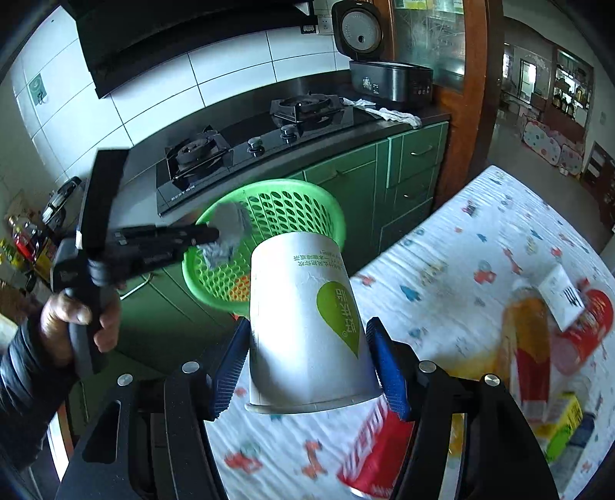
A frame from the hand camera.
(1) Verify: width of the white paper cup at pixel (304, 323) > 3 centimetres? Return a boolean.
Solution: True
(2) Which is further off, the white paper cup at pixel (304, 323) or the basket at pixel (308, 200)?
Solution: basket
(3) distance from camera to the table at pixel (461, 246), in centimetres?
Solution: 29.7
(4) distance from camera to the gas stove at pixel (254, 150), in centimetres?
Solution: 59.6
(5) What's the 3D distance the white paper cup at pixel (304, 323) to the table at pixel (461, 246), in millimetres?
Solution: 312
